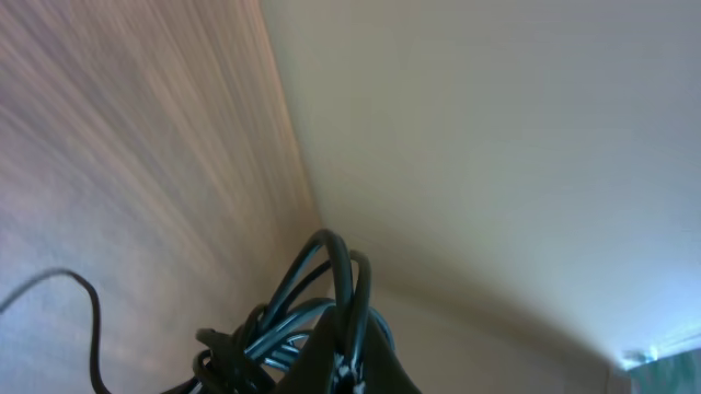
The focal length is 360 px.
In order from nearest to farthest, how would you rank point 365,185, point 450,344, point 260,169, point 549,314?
point 260,169 → point 365,185 → point 549,314 → point 450,344

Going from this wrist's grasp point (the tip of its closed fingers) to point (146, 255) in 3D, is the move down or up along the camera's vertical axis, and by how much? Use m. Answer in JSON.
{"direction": "down", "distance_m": 0.026}

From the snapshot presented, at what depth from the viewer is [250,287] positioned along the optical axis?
1.937 ft

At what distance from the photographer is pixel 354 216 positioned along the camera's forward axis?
75.2 centimetres

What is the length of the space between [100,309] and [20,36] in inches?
9.26

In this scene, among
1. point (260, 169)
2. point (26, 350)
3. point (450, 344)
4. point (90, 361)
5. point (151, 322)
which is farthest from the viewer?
point (450, 344)

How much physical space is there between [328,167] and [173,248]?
12.50 inches

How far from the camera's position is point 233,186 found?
47.1cm

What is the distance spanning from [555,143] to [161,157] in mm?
445

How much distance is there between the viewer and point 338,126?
1.817 ft

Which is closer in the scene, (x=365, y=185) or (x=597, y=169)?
(x=597, y=169)

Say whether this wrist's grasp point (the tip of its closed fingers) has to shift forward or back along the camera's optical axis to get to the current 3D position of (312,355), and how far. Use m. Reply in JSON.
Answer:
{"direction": "back", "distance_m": 0.030}

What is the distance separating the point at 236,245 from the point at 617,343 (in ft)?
2.70

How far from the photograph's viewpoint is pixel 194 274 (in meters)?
0.45

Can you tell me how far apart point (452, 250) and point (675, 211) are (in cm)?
34.8

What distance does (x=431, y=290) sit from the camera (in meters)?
0.90

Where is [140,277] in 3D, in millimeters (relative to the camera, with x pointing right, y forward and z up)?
(-219, 367, -82)

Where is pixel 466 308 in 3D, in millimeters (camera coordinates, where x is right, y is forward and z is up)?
(295, 908, -282)

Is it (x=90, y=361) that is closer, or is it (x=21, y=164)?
(x=21, y=164)

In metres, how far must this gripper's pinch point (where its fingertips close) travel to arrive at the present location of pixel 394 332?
0.94

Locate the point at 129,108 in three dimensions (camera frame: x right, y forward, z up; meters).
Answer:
(-0.191, 0.303, 0.077)

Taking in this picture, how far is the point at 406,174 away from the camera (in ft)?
1.91

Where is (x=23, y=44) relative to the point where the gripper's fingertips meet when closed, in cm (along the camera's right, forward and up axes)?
(-20.9, 13.0, 13.2)

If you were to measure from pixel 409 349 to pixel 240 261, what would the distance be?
598 millimetres

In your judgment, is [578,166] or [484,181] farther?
[484,181]

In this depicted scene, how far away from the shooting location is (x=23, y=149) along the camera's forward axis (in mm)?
240

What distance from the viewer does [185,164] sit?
381 millimetres
